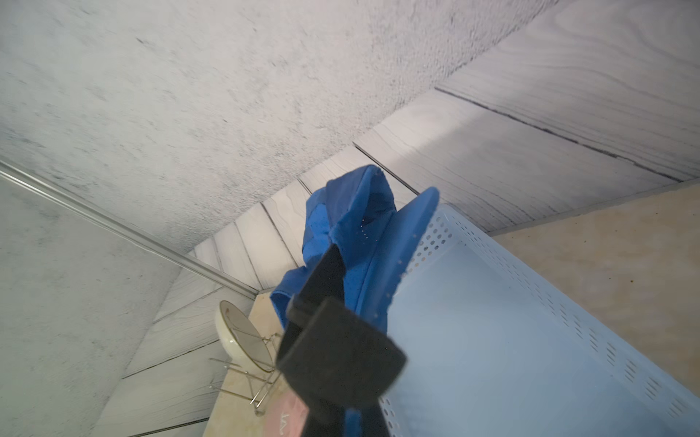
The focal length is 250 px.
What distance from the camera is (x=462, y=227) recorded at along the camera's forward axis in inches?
13.86

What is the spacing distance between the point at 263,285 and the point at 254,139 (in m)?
0.506

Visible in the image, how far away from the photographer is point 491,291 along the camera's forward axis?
0.341 m

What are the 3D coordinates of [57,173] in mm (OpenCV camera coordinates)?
(-604, -118, 514)

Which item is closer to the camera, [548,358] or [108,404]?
[548,358]

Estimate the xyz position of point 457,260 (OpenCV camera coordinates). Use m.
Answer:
(0.182, 0.042, 0.396)

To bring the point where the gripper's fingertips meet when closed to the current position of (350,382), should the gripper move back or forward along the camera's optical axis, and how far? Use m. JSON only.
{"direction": "back", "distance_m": 0.035}

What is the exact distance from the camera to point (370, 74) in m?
0.286

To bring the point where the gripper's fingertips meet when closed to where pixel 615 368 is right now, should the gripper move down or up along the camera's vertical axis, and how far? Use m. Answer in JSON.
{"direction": "down", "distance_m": 0.063}

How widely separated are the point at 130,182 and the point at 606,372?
0.777 metres

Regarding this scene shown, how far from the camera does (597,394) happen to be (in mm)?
233

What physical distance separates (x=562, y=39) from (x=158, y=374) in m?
0.916

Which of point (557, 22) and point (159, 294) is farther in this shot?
point (159, 294)

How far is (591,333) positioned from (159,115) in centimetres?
57.8

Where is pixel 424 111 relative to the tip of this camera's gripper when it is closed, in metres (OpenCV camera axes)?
(0.095, -0.187, 0.199)

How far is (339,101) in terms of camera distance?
0.315 metres

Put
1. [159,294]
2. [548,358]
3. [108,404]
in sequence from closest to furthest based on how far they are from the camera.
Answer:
[548,358] → [108,404] → [159,294]

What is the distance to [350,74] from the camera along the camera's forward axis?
0.289 m

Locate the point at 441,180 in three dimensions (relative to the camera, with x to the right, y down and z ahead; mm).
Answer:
(136, -69, 347)

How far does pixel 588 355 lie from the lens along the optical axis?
0.246 metres

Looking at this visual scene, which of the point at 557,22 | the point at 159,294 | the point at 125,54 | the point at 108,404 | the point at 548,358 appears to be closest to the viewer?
the point at 557,22

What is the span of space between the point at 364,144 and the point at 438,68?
124 mm

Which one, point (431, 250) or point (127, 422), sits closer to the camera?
point (431, 250)

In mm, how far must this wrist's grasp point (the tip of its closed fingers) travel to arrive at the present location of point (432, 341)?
313

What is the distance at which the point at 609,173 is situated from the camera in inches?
10.62

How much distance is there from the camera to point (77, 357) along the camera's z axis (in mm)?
536

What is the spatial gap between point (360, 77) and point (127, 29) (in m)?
0.272
